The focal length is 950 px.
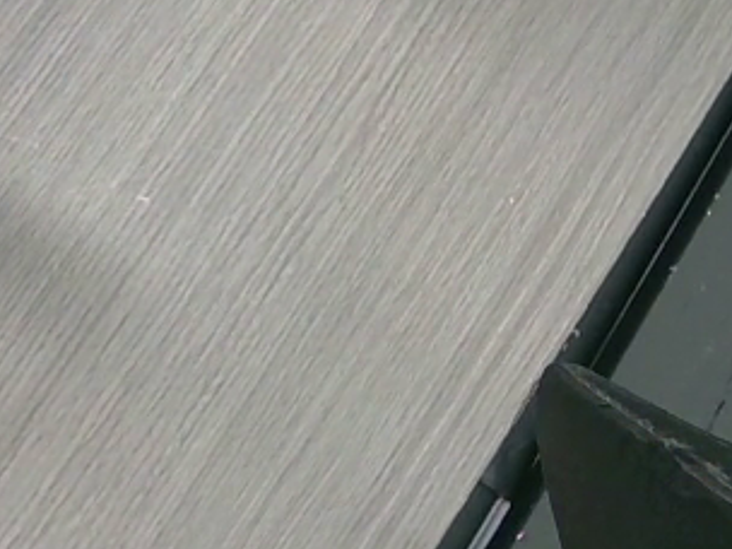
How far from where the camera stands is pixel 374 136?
13.31 inches

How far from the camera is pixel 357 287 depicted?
0.34 meters

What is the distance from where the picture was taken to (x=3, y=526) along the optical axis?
0.29 m

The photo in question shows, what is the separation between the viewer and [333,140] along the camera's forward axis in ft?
1.08

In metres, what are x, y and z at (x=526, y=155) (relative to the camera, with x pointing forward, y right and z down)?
(0.370, 0.061, -0.046)

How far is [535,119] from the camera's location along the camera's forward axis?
1.214ft

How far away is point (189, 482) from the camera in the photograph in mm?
321

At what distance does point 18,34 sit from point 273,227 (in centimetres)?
10.4

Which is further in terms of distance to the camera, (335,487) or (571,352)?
(571,352)

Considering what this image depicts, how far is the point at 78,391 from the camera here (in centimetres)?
29.9

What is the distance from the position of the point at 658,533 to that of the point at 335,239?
23.5 cm

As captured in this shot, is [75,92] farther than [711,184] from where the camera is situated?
No

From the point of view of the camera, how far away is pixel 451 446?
37.0 centimetres

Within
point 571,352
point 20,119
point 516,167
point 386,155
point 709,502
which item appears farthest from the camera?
point 571,352

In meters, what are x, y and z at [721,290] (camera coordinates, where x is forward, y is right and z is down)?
(0.426, 0.154, 0.007)

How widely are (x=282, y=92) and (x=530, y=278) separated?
0.13 m

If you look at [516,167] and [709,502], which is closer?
[709,502]

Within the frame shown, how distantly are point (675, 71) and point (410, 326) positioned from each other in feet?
0.52

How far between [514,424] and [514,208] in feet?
0.29

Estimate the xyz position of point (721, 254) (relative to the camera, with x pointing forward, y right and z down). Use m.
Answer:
(0.424, 0.153, -0.009)

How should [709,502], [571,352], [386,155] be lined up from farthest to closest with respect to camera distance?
[571,352], [386,155], [709,502]

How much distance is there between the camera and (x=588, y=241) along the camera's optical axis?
389mm

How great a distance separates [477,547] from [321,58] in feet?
0.68
